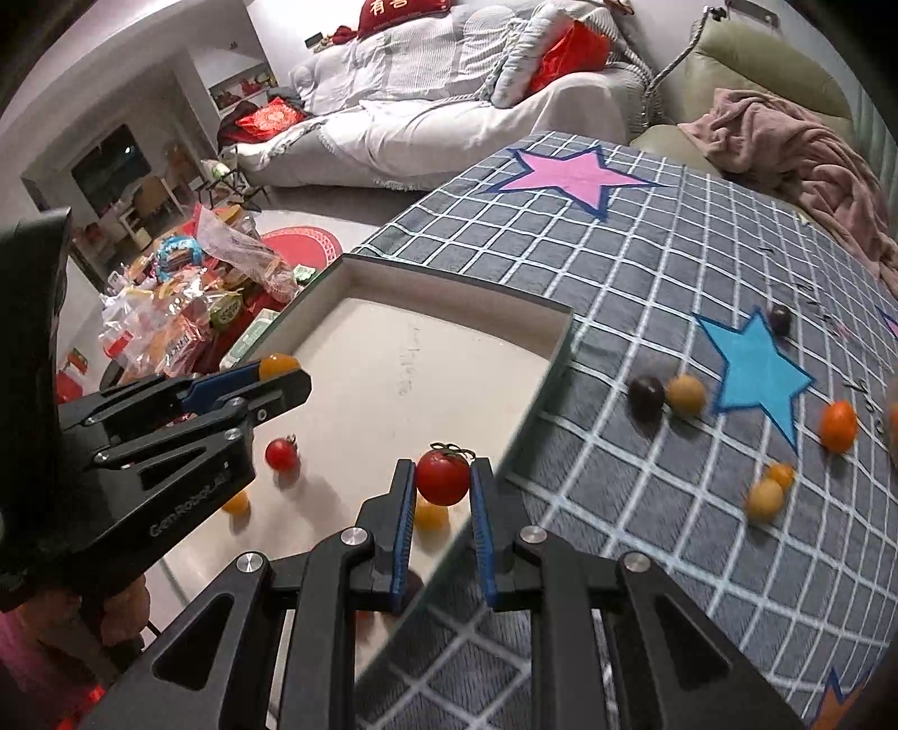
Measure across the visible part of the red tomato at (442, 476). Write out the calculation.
Physical size ≈ 1.8 cm
Edge pixels: (437, 504), (447, 451)
Size in pixels = √((447 - 437)² + (504 - 451)²) = 54 px
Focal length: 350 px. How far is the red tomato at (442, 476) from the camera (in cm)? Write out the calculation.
Depth = focal length × physical size / size in pixels = 350 × 1.8 / 54 = 11.7 cm
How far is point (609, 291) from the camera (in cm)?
24.4
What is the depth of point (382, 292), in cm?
28.5
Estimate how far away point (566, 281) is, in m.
0.259
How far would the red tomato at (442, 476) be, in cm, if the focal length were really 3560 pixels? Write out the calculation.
Depth = focal length × physical size / size in pixels = 3560 × 1.8 / 54 = 118.7 cm
